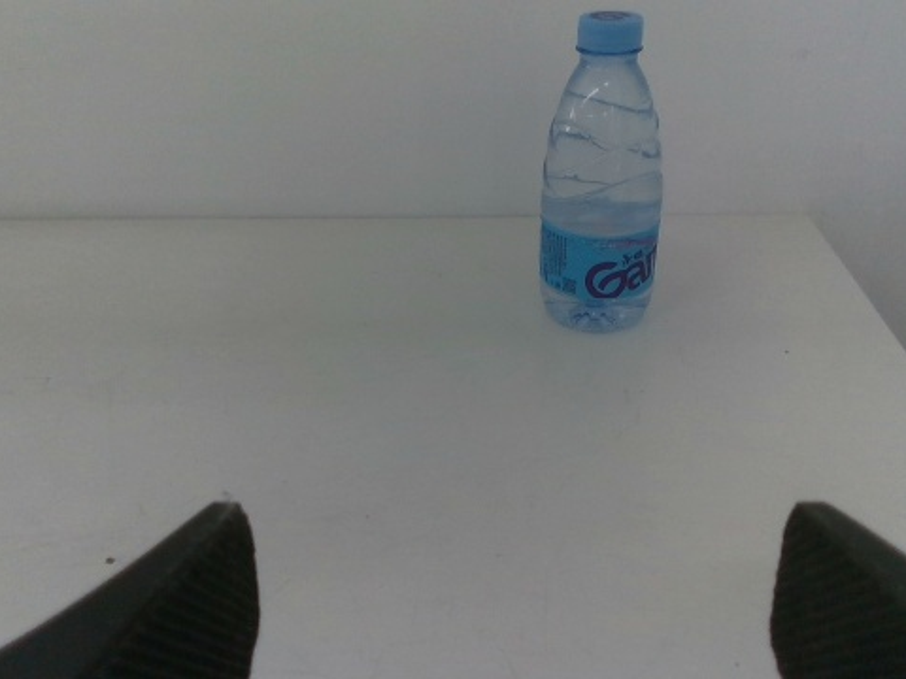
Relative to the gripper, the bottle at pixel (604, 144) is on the right.
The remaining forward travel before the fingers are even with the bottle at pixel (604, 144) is 34.1 cm.
